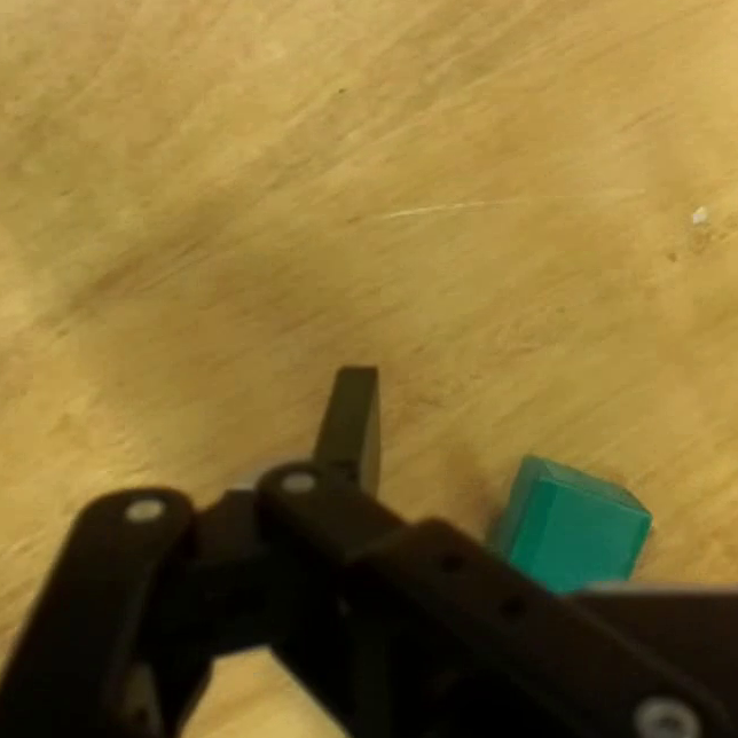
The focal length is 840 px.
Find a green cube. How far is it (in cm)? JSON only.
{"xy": [570, 535], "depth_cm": 22.6}
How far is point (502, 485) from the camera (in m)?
0.256
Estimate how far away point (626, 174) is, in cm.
25.1
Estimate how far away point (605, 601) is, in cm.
9.5
